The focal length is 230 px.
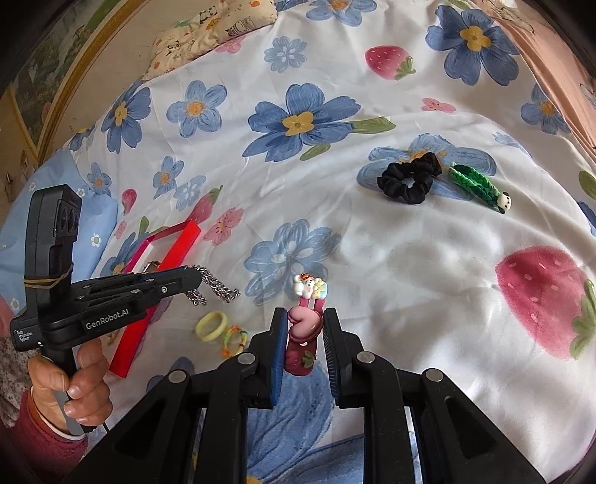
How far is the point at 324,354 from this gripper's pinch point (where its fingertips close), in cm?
4.3

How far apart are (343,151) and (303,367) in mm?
320

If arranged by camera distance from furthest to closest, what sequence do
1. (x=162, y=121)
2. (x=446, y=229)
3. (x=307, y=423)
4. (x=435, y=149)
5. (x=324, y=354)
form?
1. (x=162, y=121)
2. (x=435, y=149)
3. (x=446, y=229)
4. (x=324, y=354)
5. (x=307, y=423)

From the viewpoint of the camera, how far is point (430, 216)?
0.186 meters

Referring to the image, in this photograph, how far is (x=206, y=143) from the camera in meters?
0.533

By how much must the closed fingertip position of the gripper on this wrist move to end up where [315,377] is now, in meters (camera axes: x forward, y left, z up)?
(0.012, -0.008, -0.047)

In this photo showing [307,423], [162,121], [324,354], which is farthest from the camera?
[162,121]

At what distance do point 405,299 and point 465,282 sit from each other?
49 mm

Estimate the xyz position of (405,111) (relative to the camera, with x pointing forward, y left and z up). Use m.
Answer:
(0.355, -0.202, 0.284)

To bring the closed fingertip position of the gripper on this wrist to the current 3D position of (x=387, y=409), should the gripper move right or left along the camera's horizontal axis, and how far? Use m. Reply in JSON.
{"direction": "right", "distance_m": 0.022}

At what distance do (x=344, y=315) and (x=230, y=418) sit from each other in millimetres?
131

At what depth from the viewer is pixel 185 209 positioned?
498 millimetres

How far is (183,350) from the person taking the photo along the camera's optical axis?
0.200 meters

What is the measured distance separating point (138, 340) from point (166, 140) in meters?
0.559

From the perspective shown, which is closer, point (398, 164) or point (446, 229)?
point (446, 229)

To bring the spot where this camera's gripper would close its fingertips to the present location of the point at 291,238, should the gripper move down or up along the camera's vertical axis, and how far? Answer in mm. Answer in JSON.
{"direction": "up", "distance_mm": 55}

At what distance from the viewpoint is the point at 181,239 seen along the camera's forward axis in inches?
13.35

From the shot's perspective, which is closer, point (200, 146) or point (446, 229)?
point (446, 229)

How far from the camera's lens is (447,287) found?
0.142 metres

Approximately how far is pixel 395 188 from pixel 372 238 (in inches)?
2.25

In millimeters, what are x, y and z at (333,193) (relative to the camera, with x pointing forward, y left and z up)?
(266, -37, 74)

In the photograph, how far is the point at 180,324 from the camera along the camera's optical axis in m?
0.231

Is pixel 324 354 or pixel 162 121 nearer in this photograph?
pixel 324 354

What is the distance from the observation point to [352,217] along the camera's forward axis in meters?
0.233

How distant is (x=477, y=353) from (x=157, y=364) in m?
0.295

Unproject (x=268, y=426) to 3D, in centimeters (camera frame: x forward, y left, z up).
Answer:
(12.3, 2.3, -11.6)

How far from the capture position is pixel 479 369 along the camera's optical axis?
0.094m
